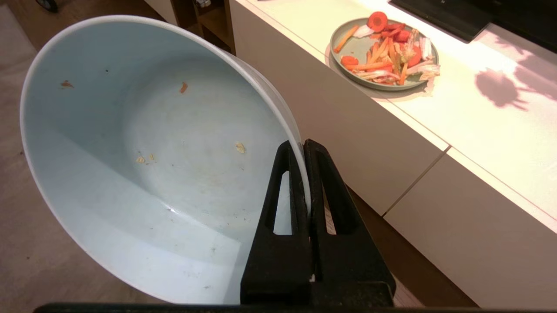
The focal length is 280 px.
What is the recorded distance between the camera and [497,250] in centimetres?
46.6

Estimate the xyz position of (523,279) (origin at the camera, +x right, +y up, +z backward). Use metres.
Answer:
(0.401, -0.199, -0.460)

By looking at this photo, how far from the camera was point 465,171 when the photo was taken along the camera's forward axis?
1.382 ft

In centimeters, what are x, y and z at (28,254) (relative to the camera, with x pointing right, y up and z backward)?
(-66.2, -25.0, -73.0)

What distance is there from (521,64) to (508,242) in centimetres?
35.3

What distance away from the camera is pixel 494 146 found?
1.436 ft

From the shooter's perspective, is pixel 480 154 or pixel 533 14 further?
pixel 533 14

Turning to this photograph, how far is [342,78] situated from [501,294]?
0.506 m

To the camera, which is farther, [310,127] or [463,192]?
[310,127]

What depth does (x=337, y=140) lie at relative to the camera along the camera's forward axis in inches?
25.57

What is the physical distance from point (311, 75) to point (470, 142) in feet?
1.031

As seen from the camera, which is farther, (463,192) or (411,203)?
(411,203)

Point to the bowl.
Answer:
(144, 148)

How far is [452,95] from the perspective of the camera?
0.493 meters

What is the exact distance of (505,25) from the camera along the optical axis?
0.608 meters

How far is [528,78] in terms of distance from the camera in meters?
0.523

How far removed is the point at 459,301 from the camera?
2.324ft

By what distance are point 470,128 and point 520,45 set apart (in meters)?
0.291
